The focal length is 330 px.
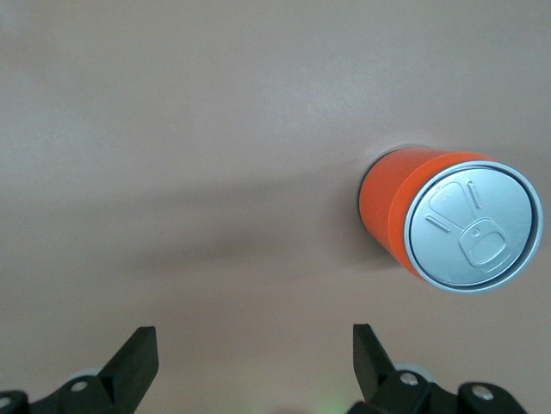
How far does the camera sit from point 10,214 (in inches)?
23.94

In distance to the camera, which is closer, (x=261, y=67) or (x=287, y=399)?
(x=261, y=67)

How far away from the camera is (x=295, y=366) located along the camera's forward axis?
0.669 meters

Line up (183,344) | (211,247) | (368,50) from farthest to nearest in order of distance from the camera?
1. (183,344)
2. (211,247)
3. (368,50)

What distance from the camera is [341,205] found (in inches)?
23.56

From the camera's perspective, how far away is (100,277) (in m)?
0.633

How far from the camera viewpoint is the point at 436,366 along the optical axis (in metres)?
0.664

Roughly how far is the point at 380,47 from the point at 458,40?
0.126m

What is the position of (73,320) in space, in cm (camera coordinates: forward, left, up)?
(65.2, 40.3, -22.1)

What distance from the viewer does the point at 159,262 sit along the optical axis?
625 millimetres

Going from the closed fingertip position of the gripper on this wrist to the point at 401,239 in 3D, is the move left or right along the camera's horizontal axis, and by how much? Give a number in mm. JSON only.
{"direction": "right", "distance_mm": 163}

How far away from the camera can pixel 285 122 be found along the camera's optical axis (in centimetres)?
56.9

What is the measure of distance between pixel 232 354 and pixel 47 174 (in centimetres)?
48.2

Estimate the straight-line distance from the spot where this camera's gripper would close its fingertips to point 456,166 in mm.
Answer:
326

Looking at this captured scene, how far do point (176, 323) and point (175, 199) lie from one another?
0.248 m

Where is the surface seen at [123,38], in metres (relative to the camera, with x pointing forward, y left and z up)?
(0.543, 0.253, 0.279)

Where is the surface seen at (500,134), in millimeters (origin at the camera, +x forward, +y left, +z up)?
(567, -383, 127)

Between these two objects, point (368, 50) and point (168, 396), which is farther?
point (168, 396)

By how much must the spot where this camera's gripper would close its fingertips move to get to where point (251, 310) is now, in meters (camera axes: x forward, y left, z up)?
(0.479, 0.039, -0.136)

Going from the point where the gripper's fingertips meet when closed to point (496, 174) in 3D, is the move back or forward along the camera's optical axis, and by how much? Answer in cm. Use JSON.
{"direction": "forward", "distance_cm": 21.7}

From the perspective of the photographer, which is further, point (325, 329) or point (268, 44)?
point (325, 329)

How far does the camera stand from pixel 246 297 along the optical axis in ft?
2.093

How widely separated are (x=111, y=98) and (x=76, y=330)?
0.456 metres

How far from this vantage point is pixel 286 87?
557 millimetres

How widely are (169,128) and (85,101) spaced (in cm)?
14.9

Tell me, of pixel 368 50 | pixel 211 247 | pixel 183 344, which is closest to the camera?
pixel 368 50

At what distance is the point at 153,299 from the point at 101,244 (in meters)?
0.143
